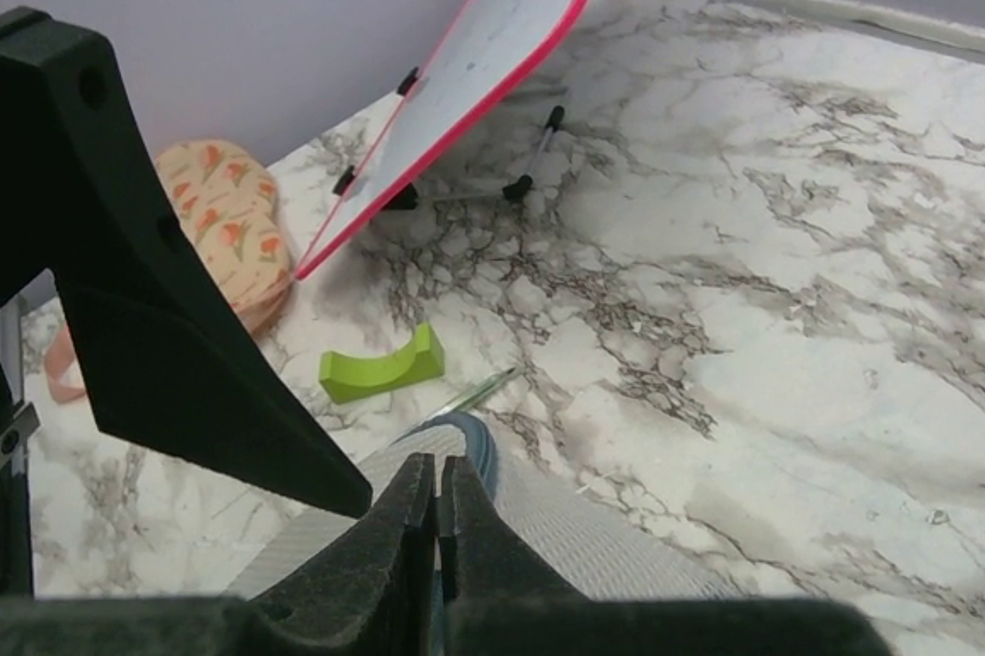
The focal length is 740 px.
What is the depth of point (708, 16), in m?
0.650
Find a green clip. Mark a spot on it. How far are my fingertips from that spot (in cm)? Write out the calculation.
Where the fingertips would meet: at (438, 467), depth ≈ 14.9 cm
Green clip: at (358, 379), depth ≈ 47.1 cm
Ahead = object depth - fingertip depth = 47.1 - 14.9 = 32.2 cm
Right of the fingertips ≈ -6.5 cm
Down from the fingertips ≈ -1.7 cm
Total distance = √(ahead² + right² + down²) = √(32.2² + (-6.5)² + (-1.7)²) = 32.9 cm
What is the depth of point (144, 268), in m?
0.148
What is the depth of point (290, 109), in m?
0.769
